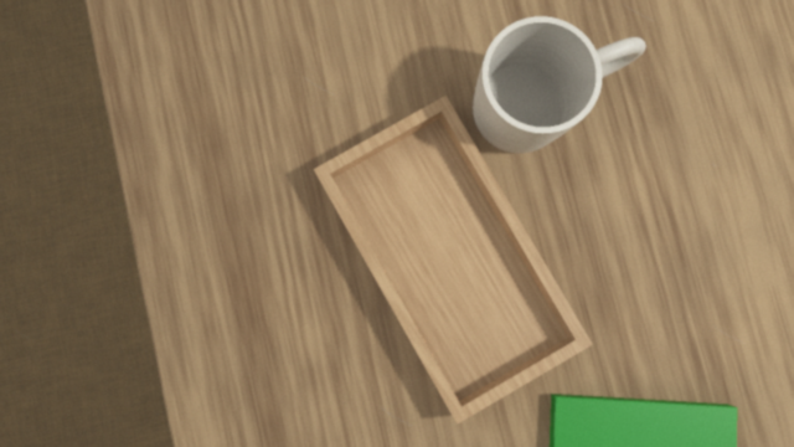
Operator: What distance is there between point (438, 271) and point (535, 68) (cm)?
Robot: 16 centimetres
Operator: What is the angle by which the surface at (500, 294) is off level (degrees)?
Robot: 0 deg
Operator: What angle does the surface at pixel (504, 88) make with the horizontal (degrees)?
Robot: 0 deg
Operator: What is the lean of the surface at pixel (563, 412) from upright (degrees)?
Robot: 90 deg
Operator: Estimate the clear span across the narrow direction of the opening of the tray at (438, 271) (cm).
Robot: 8 centimetres
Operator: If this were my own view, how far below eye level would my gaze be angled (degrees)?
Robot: 85 deg
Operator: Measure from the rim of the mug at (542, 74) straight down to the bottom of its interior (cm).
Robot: 7 centimetres
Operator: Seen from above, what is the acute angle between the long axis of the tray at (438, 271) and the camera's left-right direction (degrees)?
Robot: 60 deg
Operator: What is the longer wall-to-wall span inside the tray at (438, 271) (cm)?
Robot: 17 centimetres
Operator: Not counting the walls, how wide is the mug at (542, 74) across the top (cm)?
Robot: 6 centimetres
